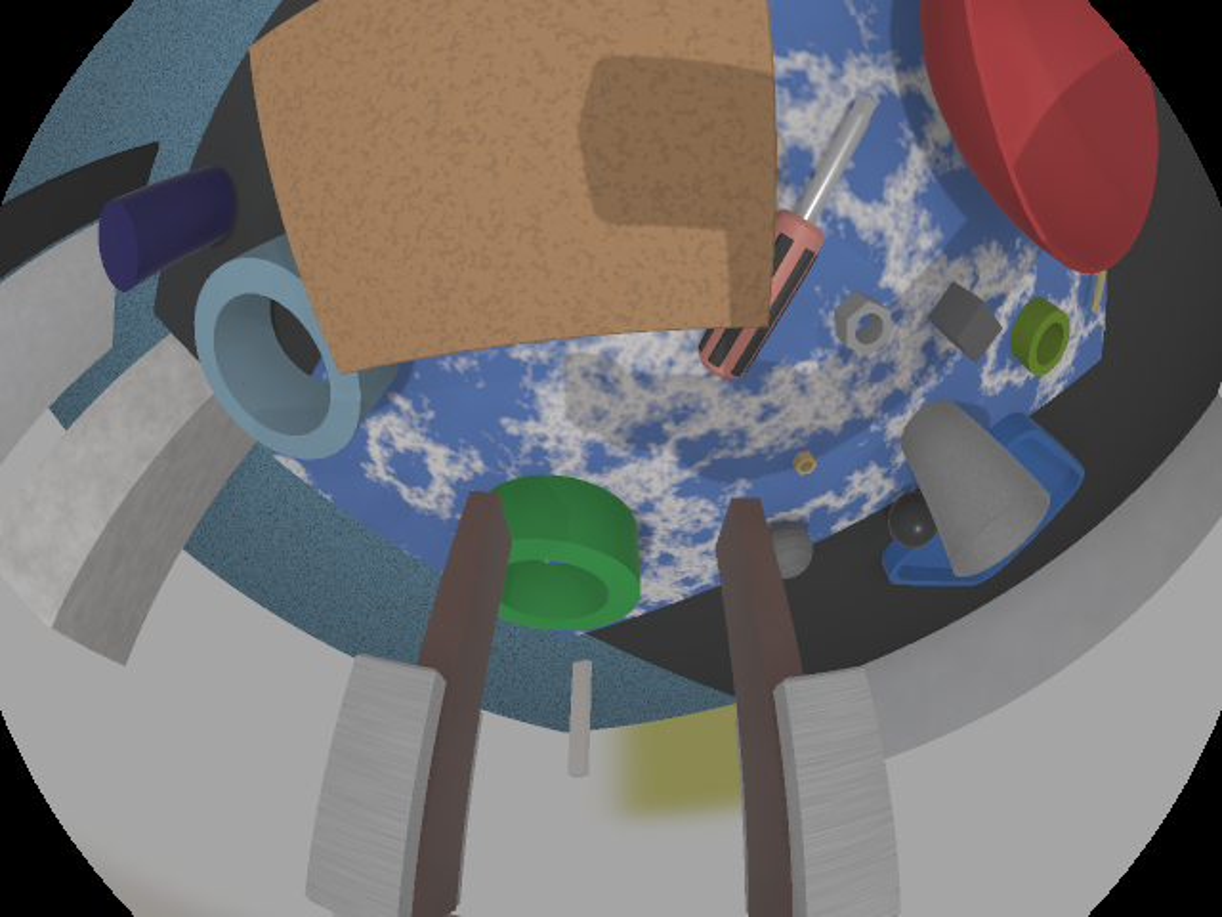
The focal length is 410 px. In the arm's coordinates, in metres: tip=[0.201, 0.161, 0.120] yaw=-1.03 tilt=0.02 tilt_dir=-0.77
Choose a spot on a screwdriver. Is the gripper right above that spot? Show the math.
Screwdriver: pixel (789, 253)
Spot straight below the gripper: (614, 350)
Error right in the image ≈ 0.066 m
Error up in the image ≈ 0.058 m
Image right, in the arm's axes = (cos(yaw), sin(yaw)) = (cos(-1.03), sin(-1.03)) = (0.515, -0.857)
Image up, in the arm's axes = (-sin(yaw), cos(yaw)) = (0.857, 0.515)
Move = error right × image right + error up × image up = 0.066 × (0.515, -0.857) + 0.058 × (0.857, 0.515) = (0.084, -0.027) m
Goal = tip + move = (0.201, 0.161) + (0.084, -0.027) = (0.285, 0.134) m
Length of the move = √(0.084² + (-0.027)²) = 0.088 m
Lined up (within 0.02 m)? 0.088 ≥ 0.02, so no
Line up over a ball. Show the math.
Ball: pixel (791, 549)
Spot straight below the gripper: (614, 350)
Error right in the image ≈ 0.117 m
Error up in the image ≈ -0.118 m
Image right, in the arm's axes = (cos(yaw), sin(yaw)) = (cos(-1.03), sin(-1.03)) = (0.515, -0.857)
Image up, in the arm's axes = (-sin(yaw), cos(yaw)) = (0.857, 0.515)
Move = error right × image right + error up × image up = 0.117 × (0.515, -0.857) + (-0.118) × (0.857, 0.515) = (-0.041, -0.161) m
Goal = tip + move = (0.201, 0.161) + (-0.041, -0.161) = (0.160, 0.000) m
Length of the move = √((-0.041)² + (-0.161)²) = 0.166 m
Lined up before moving (within 0.02 m)? 0.166 ≥ 0.02, so no
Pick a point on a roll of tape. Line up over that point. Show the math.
Roll of tape: pixel (575, 537)
Spot straight below the gripper: (614, 350)
Error right in the image ≈ -0.019 m
Error up in the image ≈ -0.086 m
Image right, in the arm's axes = (cos(yaw), sin(yaw)) = (cos(-1.03), sin(-1.03)) = (0.515, -0.857)
Image up, in the arm's axes = (-sin(yaw), cos(yaw)) = (0.857, 0.515)
Move = error right × image right + error up × image up = -0.019 × (0.515, -0.857) + (-0.086) × (0.857, 0.515) = (-0.083, -0.028) m
Goal = tip + move = (0.201, 0.161) + (-0.083, -0.028) = (0.118, 0.133) m
Length of the move = √((-0.083)² + (-0.028)²) = 0.088 m
Lined up before moving (within 0.02 m)? 0.088 ≥ 0.02, so no
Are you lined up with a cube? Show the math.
Cube: pixel (965, 321)
Spot straight below the gripper: (614, 350)
Error right in the image ≈ 0.172 m
Error up in the image ≈ 0.046 m
Image right, in the arm's axes = (cos(yaw), sin(yaw)) = (cos(-1.03), sin(-1.03)) = (0.515, -0.857)
Image up, in the arm's axes = (-sin(yaw), cos(yaw)) = (0.857, 0.515)
Move = error right × image right + error up × image up = 0.172 × (0.515, -0.857) + 0.046 × (0.857, 0.515) = (0.128, -0.124) m
Goal = tip + move = (0.201, 0.161) + (0.128, -0.124) = (0.329, 0.037) m
Length of the move = √(0.128² + (-0.124)²) = 0.178 m
Lined up (within 0.02 m)? 0.178 ≥ 0.02, so no
